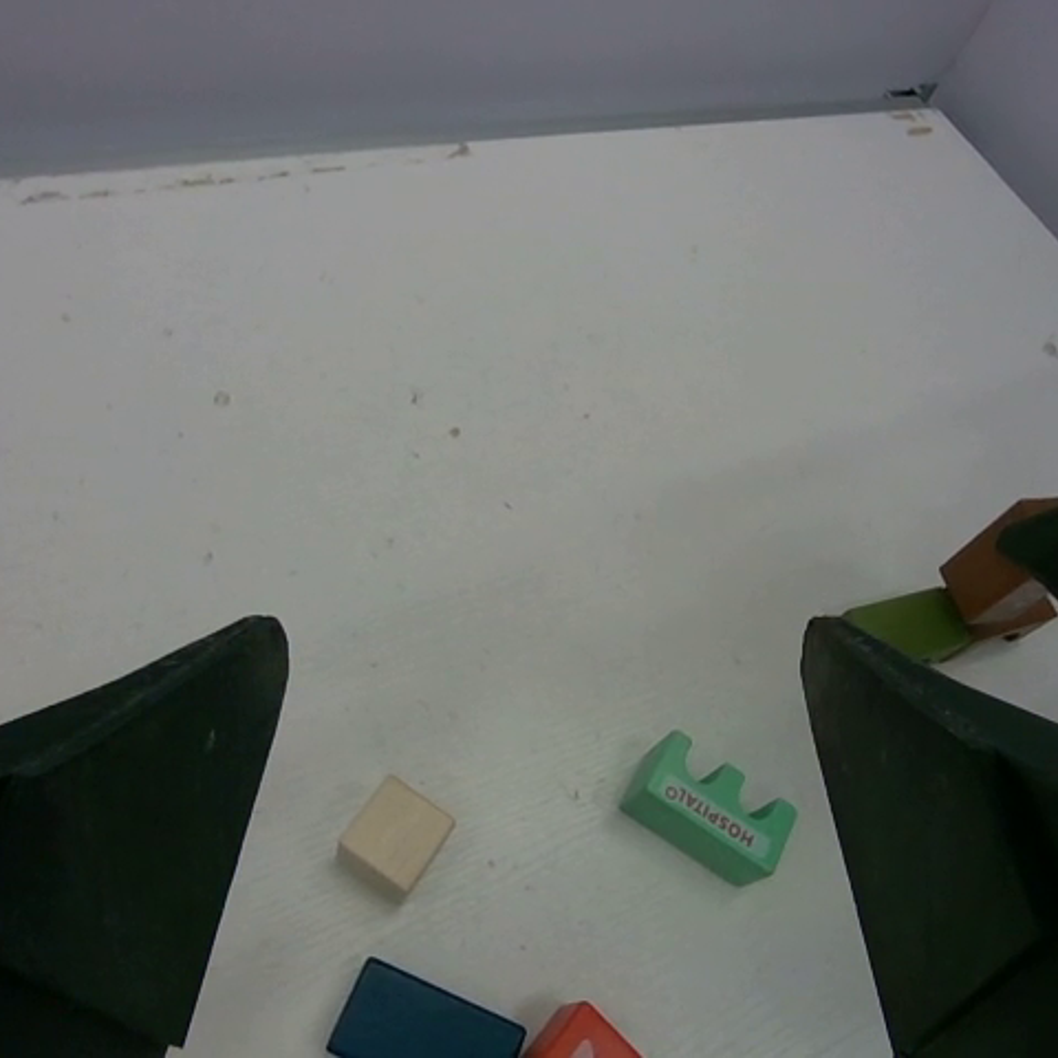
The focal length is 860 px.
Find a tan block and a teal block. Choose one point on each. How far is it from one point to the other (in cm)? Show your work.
Tan block: pixel (400, 832), depth ≈ 29.5 cm
Teal block: pixel (697, 814), depth ≈ 32.9 cm
Offset in the image plane ≈ 10.7 cm
Depth offset = 32.9 - 29.5 = 3.4 cm
Total distance = sqrt(offset in the image plane^2 + depth offset^2) = sqrt(10.7^2 + 3.4^2) = 11.2 cm
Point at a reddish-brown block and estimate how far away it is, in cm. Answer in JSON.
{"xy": [576, 1019], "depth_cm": 27.9}
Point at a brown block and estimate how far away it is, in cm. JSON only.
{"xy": [997, 596], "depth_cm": 37.7}
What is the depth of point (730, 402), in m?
0.486
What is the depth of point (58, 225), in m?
0.423
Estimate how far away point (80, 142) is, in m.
0.465
